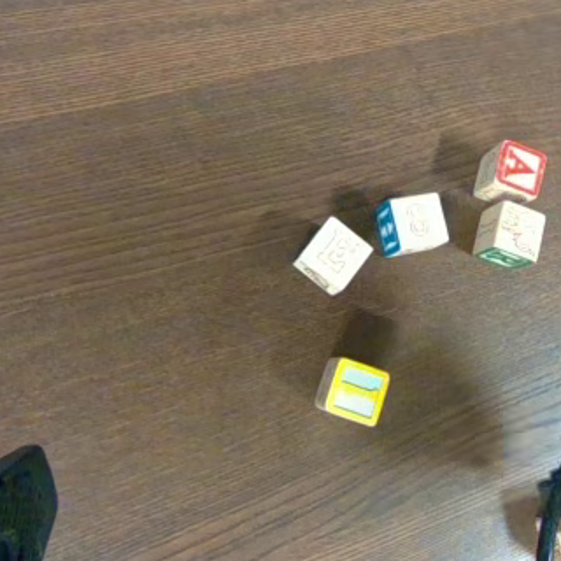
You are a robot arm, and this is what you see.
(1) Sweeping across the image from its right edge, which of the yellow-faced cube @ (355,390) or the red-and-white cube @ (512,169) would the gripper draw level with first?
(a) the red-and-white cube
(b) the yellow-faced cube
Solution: a
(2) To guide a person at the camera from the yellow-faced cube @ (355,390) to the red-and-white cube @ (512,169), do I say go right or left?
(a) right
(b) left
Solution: a
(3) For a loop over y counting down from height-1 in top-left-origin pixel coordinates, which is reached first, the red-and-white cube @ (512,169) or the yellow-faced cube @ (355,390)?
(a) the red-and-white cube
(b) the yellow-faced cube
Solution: b
